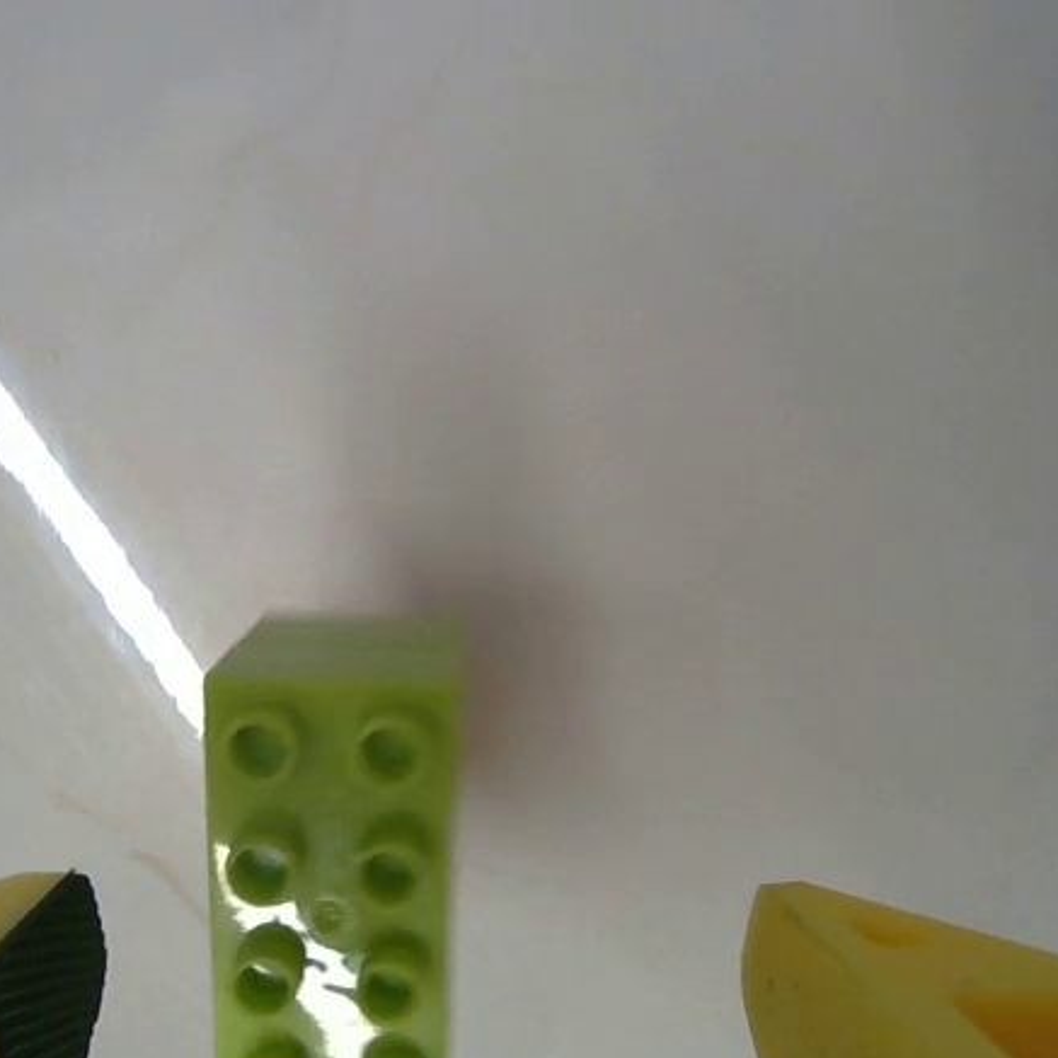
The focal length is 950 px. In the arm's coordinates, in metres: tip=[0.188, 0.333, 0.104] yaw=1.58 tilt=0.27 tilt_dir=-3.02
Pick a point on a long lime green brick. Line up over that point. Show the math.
Long lime green brick: at (332, 713)
Going straight down, the gripper lands at: (427, 801)
Error right in the image ≈ -0.012 m
Error up in the image ≈ 0.011 m
Image right, in the arm's axes = (cos(yaw), sin(yaw)) = (cos(1.58), sin(1.58)) = (-0.009, 1.000)
Image up, in the arm's axes = (-sin(yaw), cos(yaw)) = (-1.000, -0.009)
Move = error right · image right + error up · image up = -0.012 · (-0.009, 1.000) + 0.011 · (-1.000, -0.009) = (-0.011, -0.012) m
Target = tip + move = (0.188, 0.333) + (-0.011, -0.012) = (0.177, 0.321) m
Distance to move = √((-0.011)² + (-0.012)²) = 0.016 m
Lined up before moving (within 0.02 m)? 0.016 < 0.02, so yes
